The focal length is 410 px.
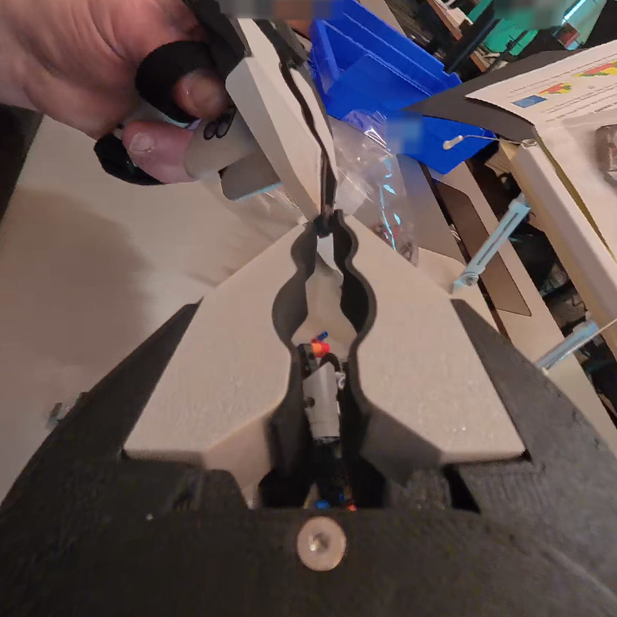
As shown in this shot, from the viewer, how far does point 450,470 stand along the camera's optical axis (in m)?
0.064

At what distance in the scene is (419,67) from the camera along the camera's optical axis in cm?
70.8

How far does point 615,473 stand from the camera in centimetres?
6.2

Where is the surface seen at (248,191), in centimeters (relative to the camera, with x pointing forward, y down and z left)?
(19.4, -5.8, 2.8)

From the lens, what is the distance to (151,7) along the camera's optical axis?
6.63 inches

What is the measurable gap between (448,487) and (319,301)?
306 mm

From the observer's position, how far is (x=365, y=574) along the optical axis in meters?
0.051

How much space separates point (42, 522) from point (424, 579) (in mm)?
50

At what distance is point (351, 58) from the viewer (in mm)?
678

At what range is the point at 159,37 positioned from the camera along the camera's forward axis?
0.168 meters

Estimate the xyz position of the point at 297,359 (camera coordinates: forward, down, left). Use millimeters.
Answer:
(287, 33, 6)

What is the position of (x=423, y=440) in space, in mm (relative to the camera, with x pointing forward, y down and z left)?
(67, 21, -19)

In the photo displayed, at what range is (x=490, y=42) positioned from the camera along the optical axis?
2255 millimetres

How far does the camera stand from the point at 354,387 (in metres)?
0.076

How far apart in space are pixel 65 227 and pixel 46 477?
0.829 feet
